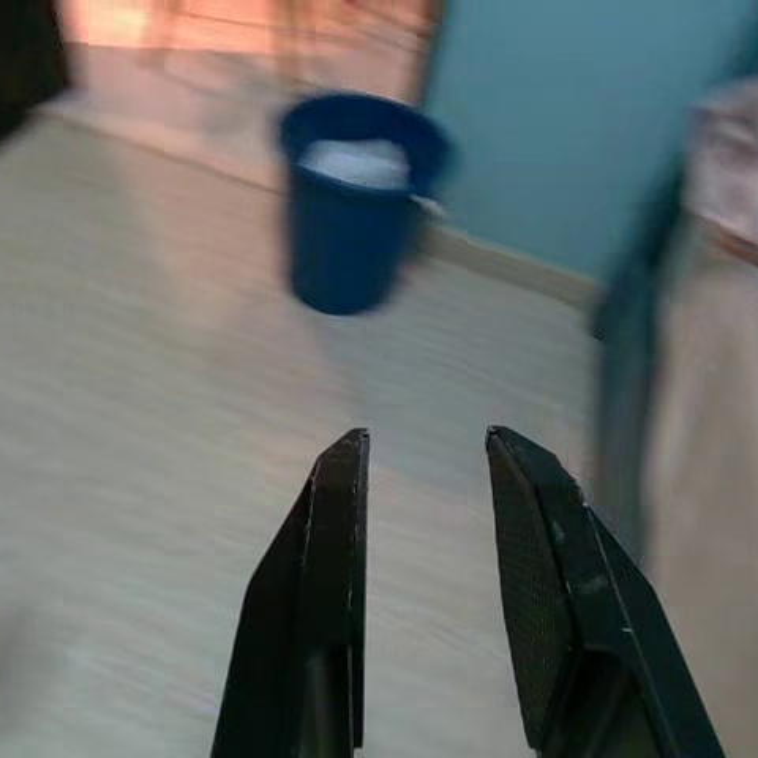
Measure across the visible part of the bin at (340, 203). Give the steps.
Real size ≈ 23.2 cm
Endpoints: (285, 203), (435, 203)
Apparent size = 435 - 285 = 150 px
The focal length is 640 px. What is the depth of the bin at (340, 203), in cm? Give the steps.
Depth = focal length * real size / apparent size = 640 * 23.2 / 150 = 99.0 cm
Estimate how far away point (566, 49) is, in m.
0.951
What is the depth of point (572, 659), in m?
0.068
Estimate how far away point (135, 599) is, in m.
0.789
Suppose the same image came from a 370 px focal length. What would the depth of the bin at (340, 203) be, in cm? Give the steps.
Depth = focal length * real size / apparent size = 370 * 23.2 / 150 = 57.2 cm
